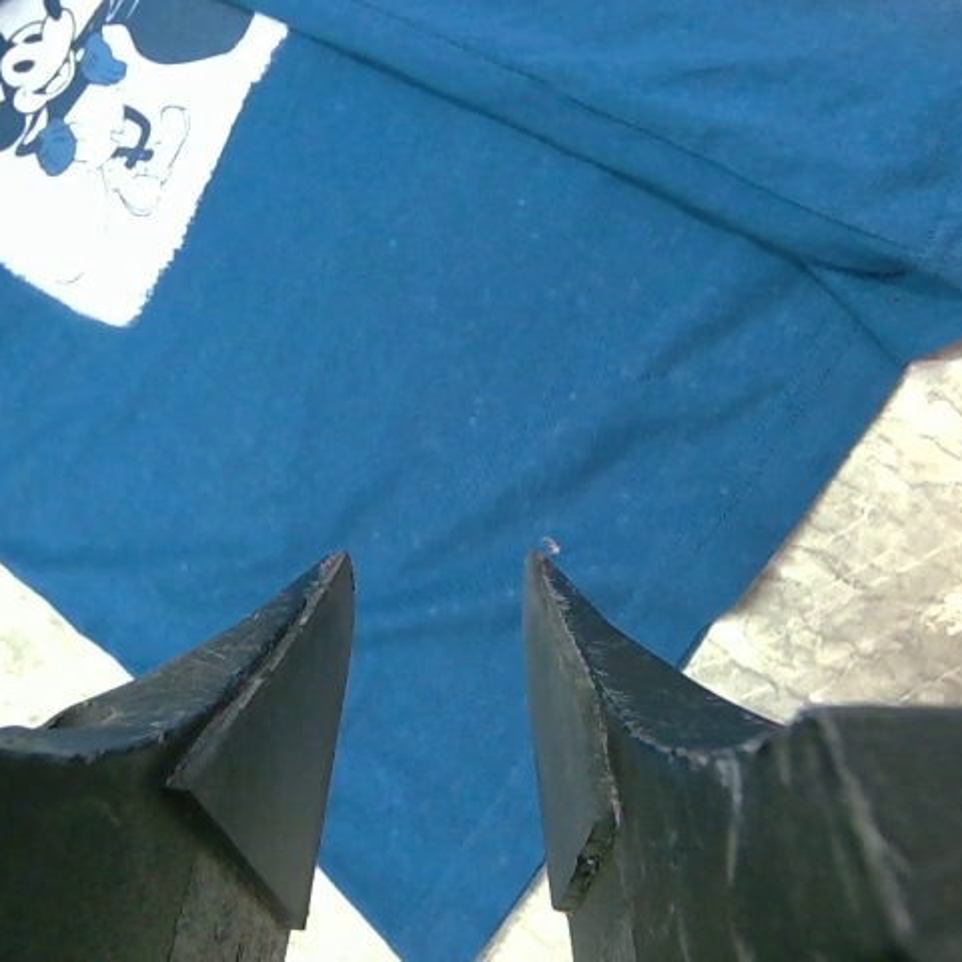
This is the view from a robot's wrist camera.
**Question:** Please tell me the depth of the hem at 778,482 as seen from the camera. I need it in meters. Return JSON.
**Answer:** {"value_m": 0.249}

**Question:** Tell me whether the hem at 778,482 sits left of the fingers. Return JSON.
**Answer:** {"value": false}

